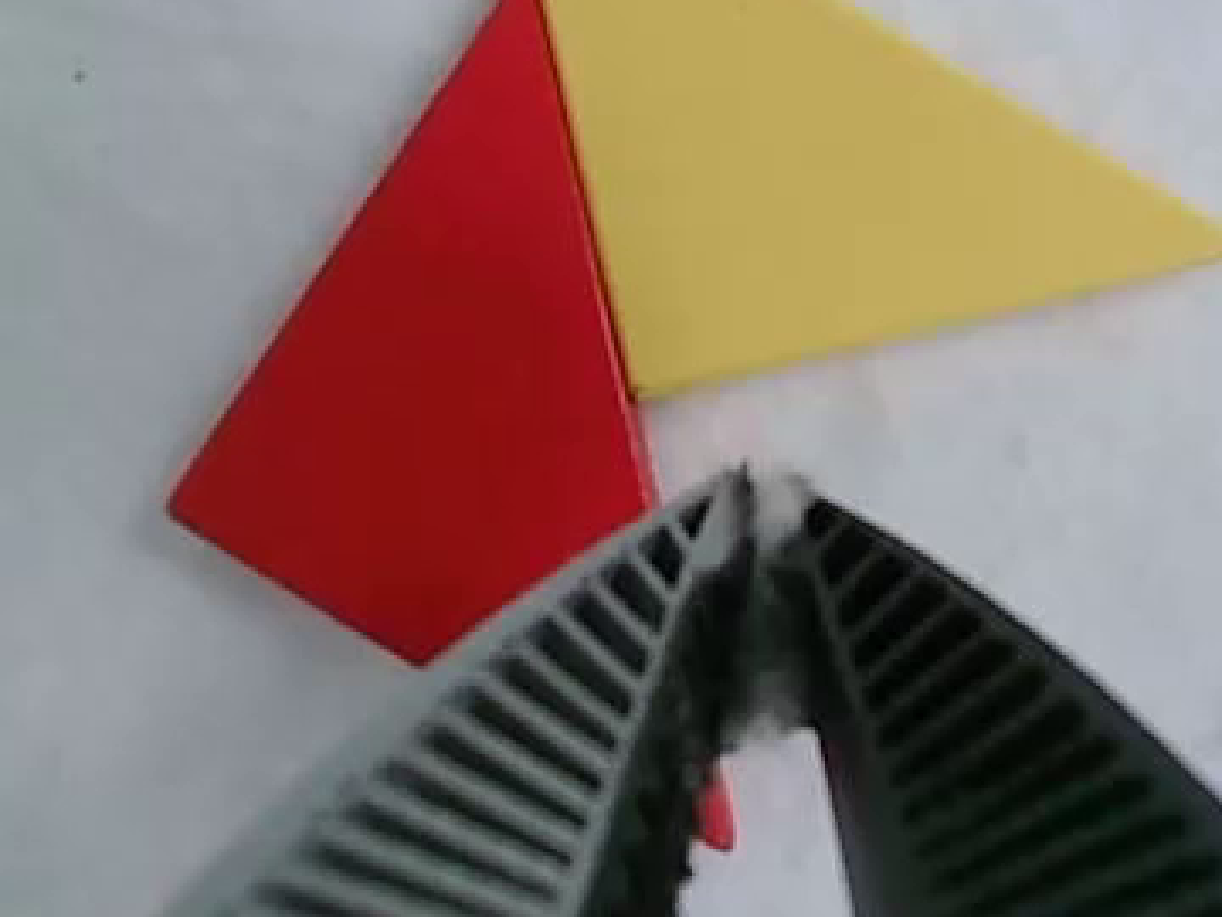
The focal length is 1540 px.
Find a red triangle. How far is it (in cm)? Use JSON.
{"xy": [429, 439], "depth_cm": 15.3}
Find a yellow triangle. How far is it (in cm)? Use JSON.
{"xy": [806, 185], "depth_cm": 15.5}
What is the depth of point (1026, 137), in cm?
15.6
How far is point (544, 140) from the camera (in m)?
0.155
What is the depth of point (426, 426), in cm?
15.3
